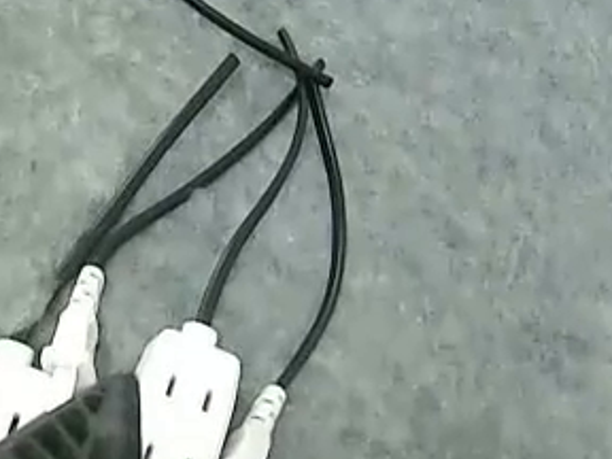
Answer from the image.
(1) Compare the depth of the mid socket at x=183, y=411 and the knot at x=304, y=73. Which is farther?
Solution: knot
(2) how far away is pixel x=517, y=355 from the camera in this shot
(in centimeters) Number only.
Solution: 35.0
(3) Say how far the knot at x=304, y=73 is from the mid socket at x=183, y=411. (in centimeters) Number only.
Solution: 13.9
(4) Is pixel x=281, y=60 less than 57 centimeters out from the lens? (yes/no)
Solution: yes
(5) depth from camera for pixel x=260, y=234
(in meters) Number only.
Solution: 0.325
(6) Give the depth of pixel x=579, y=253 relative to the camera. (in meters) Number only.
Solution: 0.380
